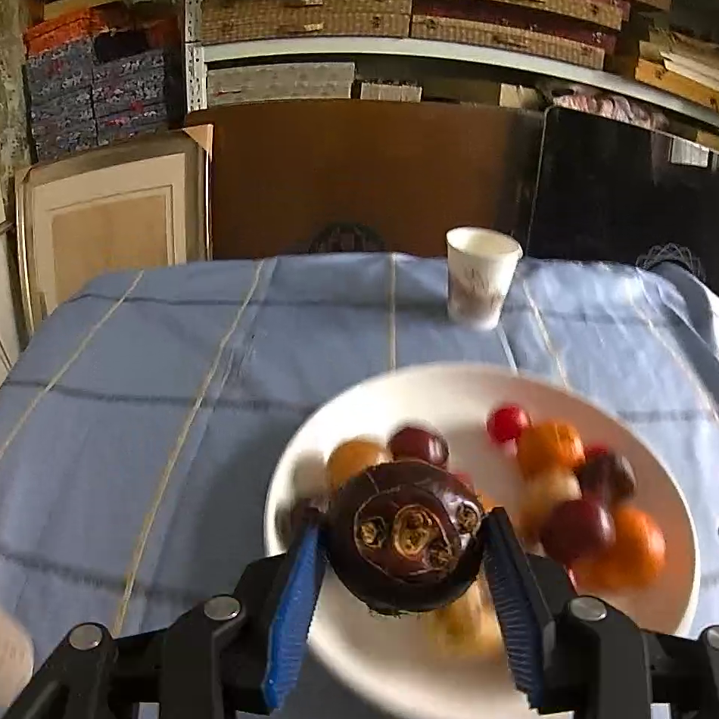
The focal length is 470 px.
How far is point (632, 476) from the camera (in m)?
0.272
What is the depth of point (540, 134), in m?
1.039
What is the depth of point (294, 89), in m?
0.995
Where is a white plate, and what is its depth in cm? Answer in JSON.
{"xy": [387, 661], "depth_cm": 20.1}
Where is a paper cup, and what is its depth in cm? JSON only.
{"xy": [484, 257], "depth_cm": 40.2}
